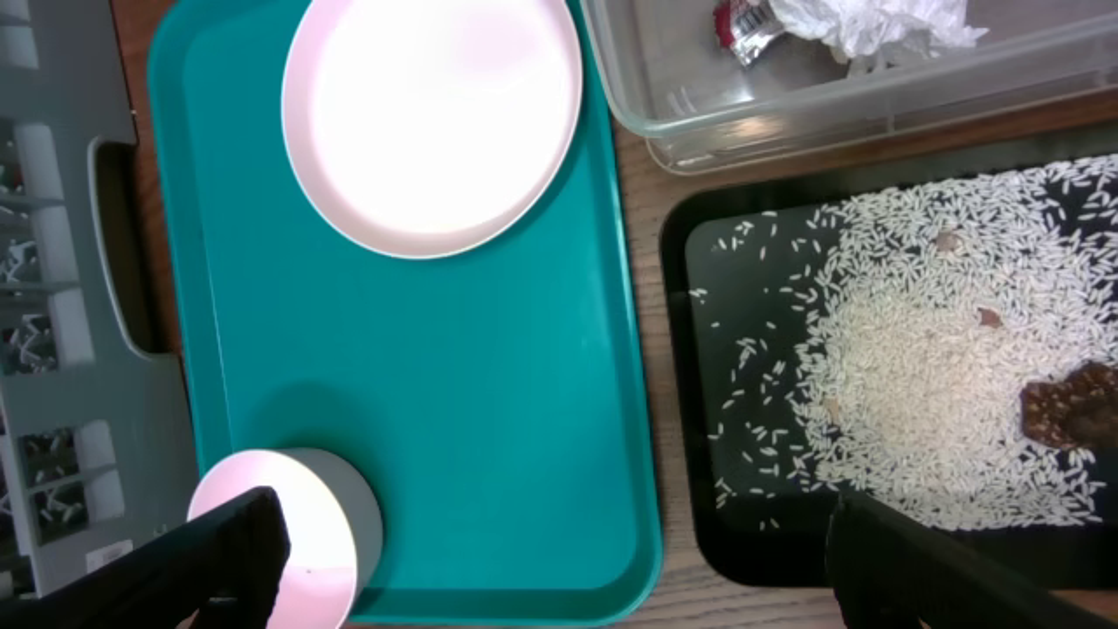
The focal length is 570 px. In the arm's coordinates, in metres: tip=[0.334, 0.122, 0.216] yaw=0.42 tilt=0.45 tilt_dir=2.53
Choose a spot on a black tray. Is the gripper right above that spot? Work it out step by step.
Black tray: at (1061, 558)
Where the gripper would land: (654, 360)
Error right in the picture ≈ 0.188 m
Error up in the picture ≈ -0.085 m
Picture right, in the arm's axes = (cos(yaw), sin(yaw)) = (cos(0.42), sin(0.42)) = (0.913, 0.408)
Picture up, in the arm's axes = (-sin(yaw), cos(yaw)) = (-0.408, 0.913)
Move = error right × picture right + error up × picture up = 0.188 × (0.913, 0.408) + (-0.085) × (-0.408, 0.913) = (0.206, -0.001) m
New position = tip + move = (0.334, 0.122) + (0.206, -0.001) = (0.540, 0.121) m
Distance to move = √(0.206² + (-0.001)²) = 0.206 m
Lined up (within 0.02 m)? 0.206 ≥ 0.02, so no
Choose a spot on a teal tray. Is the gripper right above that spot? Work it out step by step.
Teal tray: at (444, 367)
Where the gripper would land: (654, 360)
Error right in the picture ≈ -0.126 m
Error up in the picture ≈ -0.010 m
Picture right, in the arm's axes = (cos(yaw), sin(yaw)) = (cos(0.42), sin(0.42)) = (0.913, 0.408)
Picture up, in the arm's axes = (-sin(yaw), cos(yaw)) = (-0.408, 0.913)
Move = error right × picture right + error up × picture up = -0.126 × (0.913, 0.408) + (-0.010) × (-0.408, 0.913) = (-0.111, -0.061) m
New position = tip + move = (0.334, 0.122) + (-0.111, -0.061) = (0.223, 0.061) m
Distance to move = √((-0.111)² + (-0.061)²) = 0.127 m
Lined up (within 0.02 m)? 0.127 ≥ 0.02, so no
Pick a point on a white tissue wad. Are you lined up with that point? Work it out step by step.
White tissue wad: at (879, 34)
Where the gripper would land: (654, 360)
Error right in the picture ≈ 0.089 m
Error up in the picture ≈ 0.139 m
Picture right, in the arm's axes = (cos(yaw), sin(yaw)) = (cos(0.42), sin(0.42)) = (0.913, 0.408)
Picture up, in the arm's axes = (-sin(yaw), cos(yaw)) = (-0.408, 0.913)
Move = error right × picture right + error up × picture up = 0.089 × (0.913, 0.408) + 0.139 × (-0.408, 0.913) = (0.025, 0.163) m
New position = tip + move = (0.334, 0.122) + (0.025, 0.163) = (0.359, 0.285) m
Distance to move = √(0.025² + 0.163²) = 0.165 m
Lined up (within 0.02 m)? 0.165 ≥ 0.02, so no
